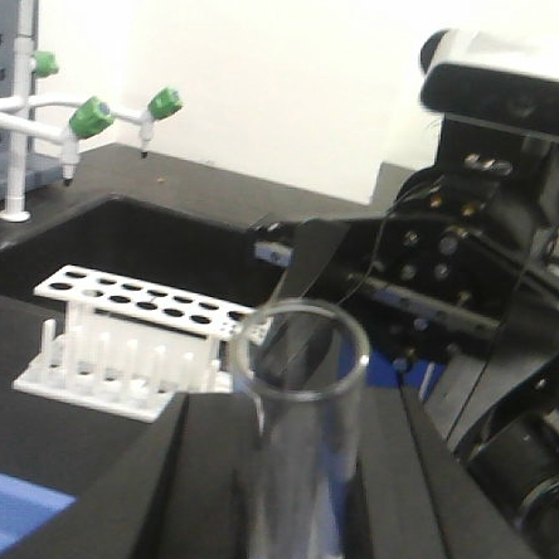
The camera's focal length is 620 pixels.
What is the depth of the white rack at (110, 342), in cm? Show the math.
Real size ≈ 17.3 cm
Endpoints: (43, 327), (221, 369)
Apparent size = √((221 - 43)² + (369 - 327)²) = 183 px
Depth = focal length × real size / apparent size = 620 × 17.3 / 183 = 58.6 cm
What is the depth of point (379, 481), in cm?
8.9
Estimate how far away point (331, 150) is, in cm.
160.0
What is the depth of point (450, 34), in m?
0.235
